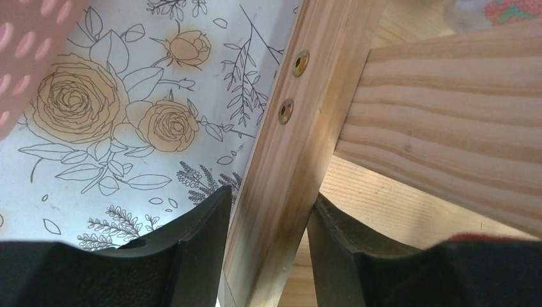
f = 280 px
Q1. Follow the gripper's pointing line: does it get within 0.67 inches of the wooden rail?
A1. No.

